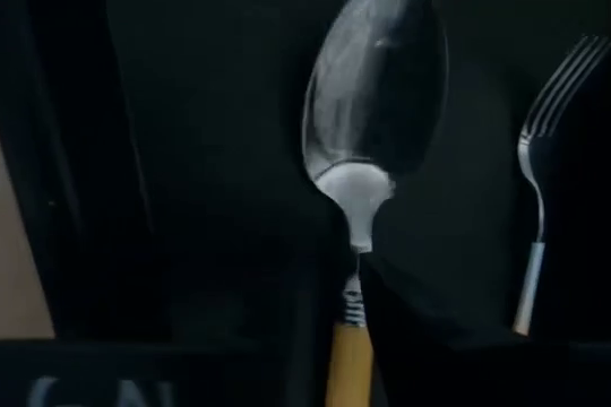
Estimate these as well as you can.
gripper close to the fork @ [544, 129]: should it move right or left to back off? Left.
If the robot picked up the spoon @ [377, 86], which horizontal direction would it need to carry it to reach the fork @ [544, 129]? Right.
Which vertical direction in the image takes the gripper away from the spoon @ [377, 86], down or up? Down.
